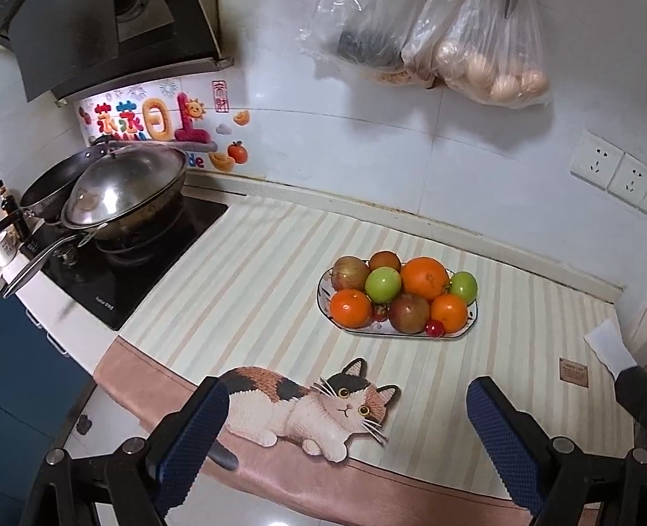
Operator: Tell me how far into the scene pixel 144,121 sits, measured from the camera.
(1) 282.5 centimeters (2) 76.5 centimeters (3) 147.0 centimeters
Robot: (2)
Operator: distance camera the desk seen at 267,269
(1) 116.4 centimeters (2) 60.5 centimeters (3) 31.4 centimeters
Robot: (2)
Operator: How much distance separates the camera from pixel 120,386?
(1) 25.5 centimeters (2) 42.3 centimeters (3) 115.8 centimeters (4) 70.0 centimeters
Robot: (2)
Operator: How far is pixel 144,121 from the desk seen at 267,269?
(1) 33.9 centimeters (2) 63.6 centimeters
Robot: (2)
